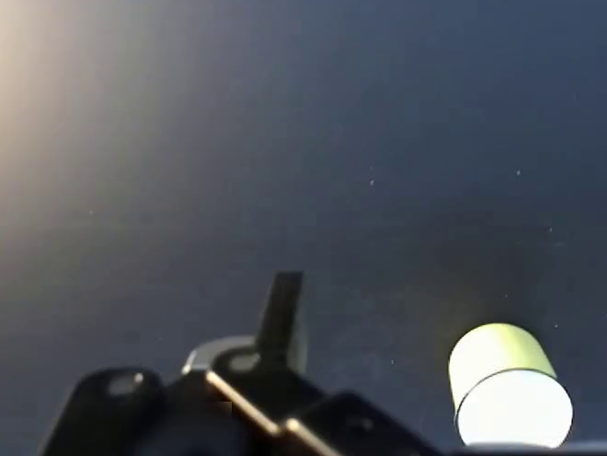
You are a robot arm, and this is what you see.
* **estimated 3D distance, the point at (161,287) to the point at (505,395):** 30.1 cm
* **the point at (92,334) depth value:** 62.0 cm
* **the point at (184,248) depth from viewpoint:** 57.9 cm
